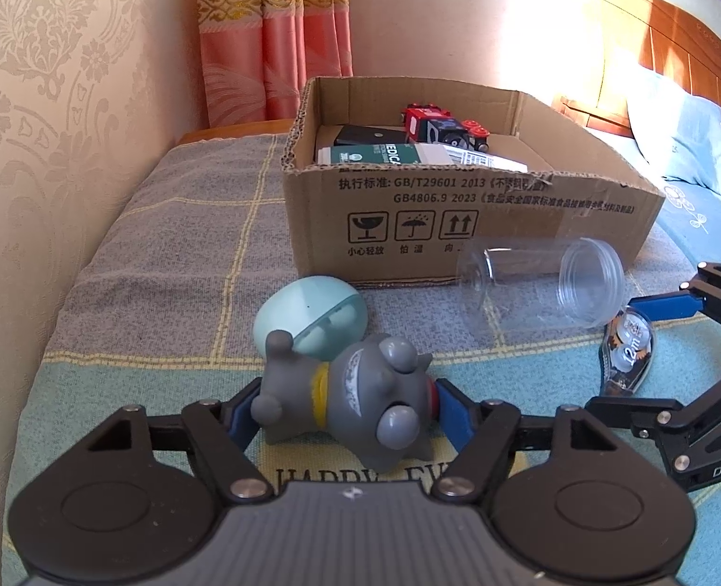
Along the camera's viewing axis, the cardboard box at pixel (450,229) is 18 centimeters out.
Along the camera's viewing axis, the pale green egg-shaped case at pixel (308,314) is 17 centimeters out.
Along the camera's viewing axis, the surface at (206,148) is 34 centimeters out.
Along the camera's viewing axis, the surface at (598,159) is 24 centimeters out.
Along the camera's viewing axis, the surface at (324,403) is 12 centimeters out.
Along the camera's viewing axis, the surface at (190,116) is 43 centimeters out.
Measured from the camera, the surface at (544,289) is 16 centimeters away.
